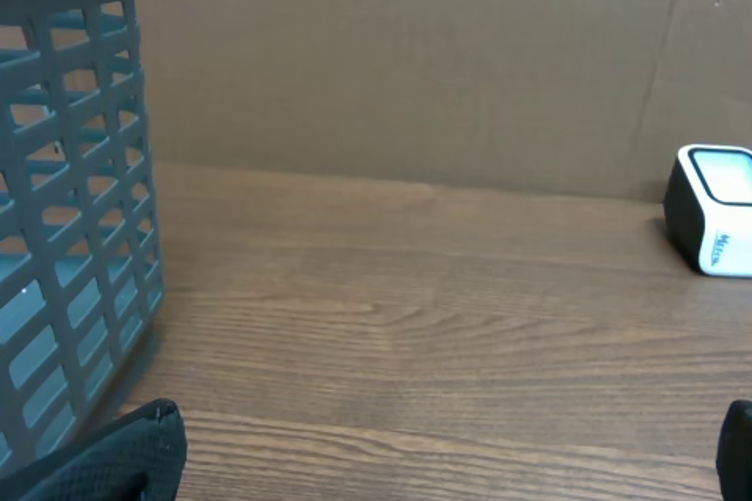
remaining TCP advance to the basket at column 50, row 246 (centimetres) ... 11.4
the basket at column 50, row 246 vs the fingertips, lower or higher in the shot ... higher
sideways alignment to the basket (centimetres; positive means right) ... -16.0
